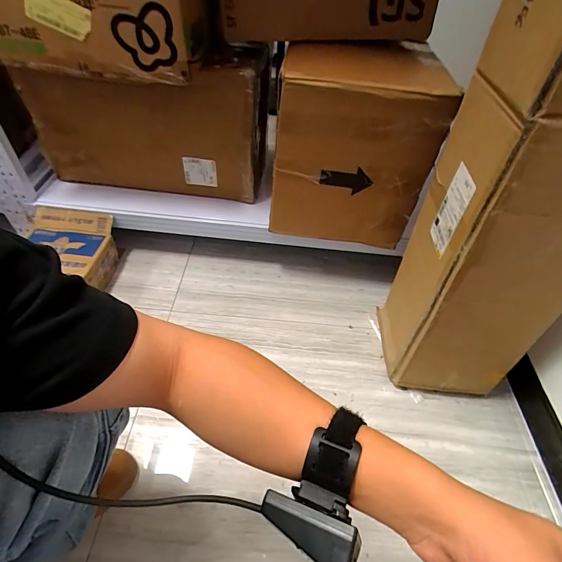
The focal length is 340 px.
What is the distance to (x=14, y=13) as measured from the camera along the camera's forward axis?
0.552 m

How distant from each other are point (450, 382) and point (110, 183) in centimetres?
94.3

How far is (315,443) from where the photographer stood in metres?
0.244

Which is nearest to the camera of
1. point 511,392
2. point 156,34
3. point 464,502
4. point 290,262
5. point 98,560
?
point 464,502

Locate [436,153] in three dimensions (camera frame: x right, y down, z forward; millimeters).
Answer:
(287, -235, 632)

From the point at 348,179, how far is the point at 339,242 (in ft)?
0.581

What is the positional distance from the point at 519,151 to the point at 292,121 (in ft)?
1.245

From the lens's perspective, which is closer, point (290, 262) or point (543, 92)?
point (543, 92)

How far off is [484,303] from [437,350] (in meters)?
0.129

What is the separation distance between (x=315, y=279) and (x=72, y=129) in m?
0.695

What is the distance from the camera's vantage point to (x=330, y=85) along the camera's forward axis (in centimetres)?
58.2

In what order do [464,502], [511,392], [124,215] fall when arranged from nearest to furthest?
[464,502], [511,392], [124,215]

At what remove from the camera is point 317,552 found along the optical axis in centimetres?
22.4

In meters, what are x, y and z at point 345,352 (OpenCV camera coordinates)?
(0.149, 0.164, 0.787)

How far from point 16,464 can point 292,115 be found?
23.99 inches

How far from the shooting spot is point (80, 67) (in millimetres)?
611

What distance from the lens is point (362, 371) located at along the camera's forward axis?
759mm

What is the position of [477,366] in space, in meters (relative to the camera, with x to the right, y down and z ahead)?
(0.367, 0.160, 0.639)

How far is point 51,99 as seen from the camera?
29.89 inches

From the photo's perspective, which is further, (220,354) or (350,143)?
(350,143)

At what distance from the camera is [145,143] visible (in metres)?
0.830

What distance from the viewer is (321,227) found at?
2.552 ft

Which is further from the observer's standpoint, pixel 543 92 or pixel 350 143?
pixel 350 143
